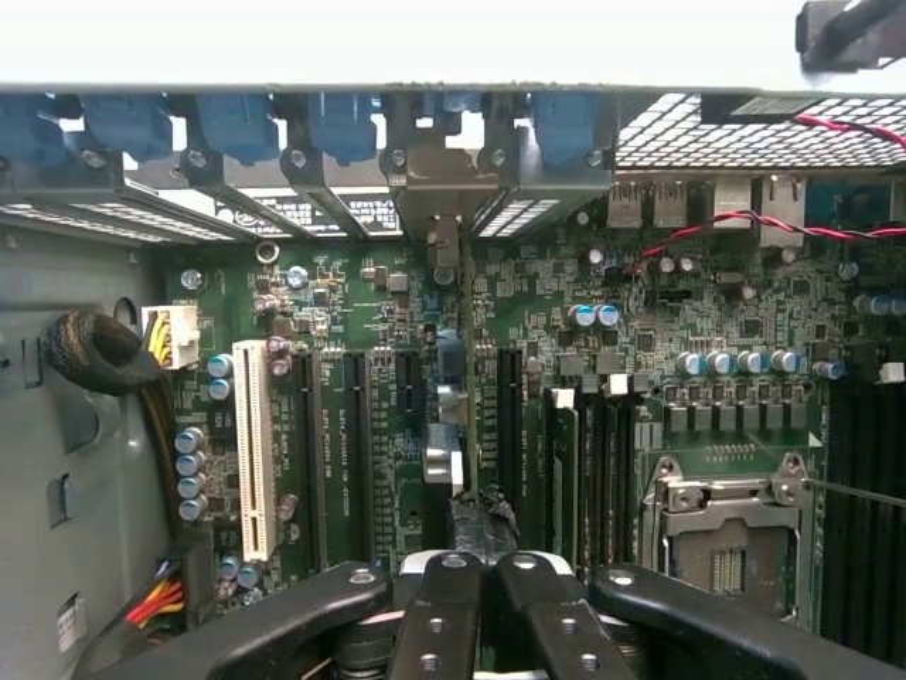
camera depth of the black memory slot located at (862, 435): 9.3 in
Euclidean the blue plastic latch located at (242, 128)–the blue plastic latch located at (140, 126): 0.7 in
